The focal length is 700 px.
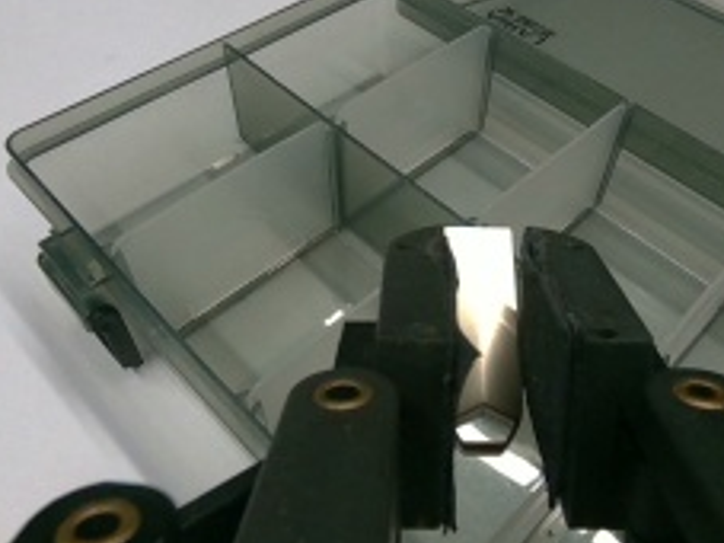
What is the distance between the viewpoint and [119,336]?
0.168 m

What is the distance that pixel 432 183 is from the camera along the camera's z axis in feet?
0.714

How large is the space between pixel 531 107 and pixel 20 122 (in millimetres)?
169

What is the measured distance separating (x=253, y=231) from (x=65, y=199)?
1.96 inches

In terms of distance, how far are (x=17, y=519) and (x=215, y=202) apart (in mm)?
81

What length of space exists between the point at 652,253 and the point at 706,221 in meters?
0.019

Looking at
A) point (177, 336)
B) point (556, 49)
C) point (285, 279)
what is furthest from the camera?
point (556, 49)

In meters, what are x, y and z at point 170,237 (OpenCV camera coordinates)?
(-0.043, -0.008, 0.162)

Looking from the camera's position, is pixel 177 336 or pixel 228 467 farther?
pixel 228 467

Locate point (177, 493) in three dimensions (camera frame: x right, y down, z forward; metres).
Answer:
(-0.041, 0.050, 0.162)

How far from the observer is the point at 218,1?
0.287m

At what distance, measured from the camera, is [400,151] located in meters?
0.210

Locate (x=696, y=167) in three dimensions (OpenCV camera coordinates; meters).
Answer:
(0.088, -0.027, 0.174)

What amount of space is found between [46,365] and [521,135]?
153 millimetres

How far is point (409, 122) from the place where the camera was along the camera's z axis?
0.669 ft

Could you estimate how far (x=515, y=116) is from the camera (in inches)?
8.62

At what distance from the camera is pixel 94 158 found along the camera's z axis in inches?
7.36

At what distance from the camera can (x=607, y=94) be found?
0.597 ft

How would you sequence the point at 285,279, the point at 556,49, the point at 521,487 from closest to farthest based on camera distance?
the point at 521,487 → the point at 285,279 → the point at 556,49

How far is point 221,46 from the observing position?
0.199 m

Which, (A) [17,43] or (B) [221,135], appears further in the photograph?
(A) [17,43]

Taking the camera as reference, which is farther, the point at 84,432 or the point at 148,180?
the point at 148,180
